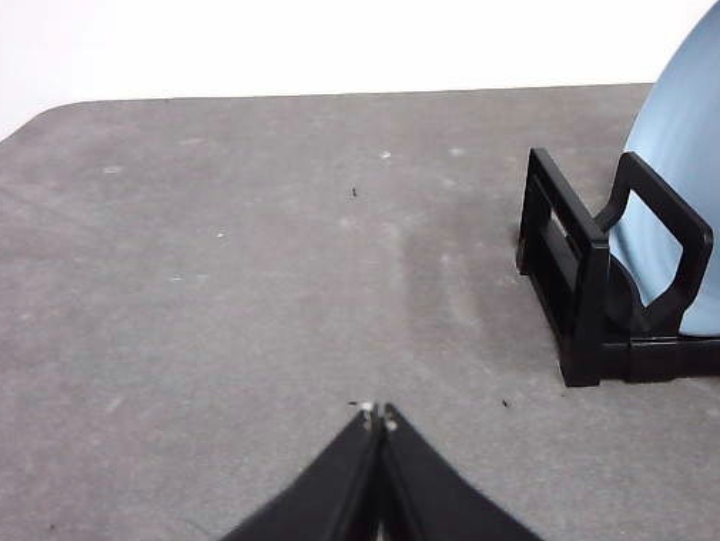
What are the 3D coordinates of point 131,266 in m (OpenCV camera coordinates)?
(-0.148, -0.003, 0.427)

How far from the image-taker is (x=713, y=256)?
34.9 centimetres

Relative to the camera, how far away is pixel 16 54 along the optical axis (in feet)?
2.398

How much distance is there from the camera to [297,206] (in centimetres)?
49.5

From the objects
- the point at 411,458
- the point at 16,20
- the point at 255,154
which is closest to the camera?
the point at 411,458

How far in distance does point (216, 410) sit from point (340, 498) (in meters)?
0.230

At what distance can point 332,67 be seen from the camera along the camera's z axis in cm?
74.4

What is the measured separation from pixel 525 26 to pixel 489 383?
53.5cm

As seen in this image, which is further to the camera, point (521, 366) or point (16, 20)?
point (16, 20)

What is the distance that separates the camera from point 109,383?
1.077 ft

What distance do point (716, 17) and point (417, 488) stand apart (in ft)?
1.217

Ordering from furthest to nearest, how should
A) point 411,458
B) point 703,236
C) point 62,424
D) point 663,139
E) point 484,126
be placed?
point 484,126
point 663,139
point 62,424
point 703,236
point 411,458

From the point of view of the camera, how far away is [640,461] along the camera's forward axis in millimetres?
270

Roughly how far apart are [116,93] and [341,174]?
0.354 m

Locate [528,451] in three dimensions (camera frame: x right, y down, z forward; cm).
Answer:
(7.3, 7.9, 27.8)

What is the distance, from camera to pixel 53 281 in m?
0.414

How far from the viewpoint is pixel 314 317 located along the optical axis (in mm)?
369

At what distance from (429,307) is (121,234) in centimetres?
23.3

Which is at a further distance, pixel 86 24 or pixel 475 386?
pixel 86 24

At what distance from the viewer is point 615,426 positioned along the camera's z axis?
289mm

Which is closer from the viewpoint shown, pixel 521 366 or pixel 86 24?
pixel 521 366

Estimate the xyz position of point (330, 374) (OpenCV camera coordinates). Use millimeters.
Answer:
(-15, 53, 326)

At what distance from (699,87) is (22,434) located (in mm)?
401
